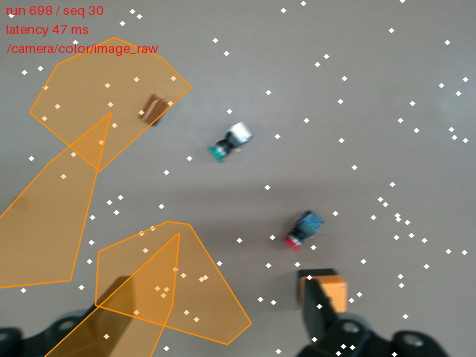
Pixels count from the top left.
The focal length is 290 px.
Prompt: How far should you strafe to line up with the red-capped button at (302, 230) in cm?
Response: Right 13.4cm.

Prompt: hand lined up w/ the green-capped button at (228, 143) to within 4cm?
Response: Nope.

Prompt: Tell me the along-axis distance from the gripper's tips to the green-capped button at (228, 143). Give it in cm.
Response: 37.7cm.

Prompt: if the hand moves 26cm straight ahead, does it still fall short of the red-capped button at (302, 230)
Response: Yep.

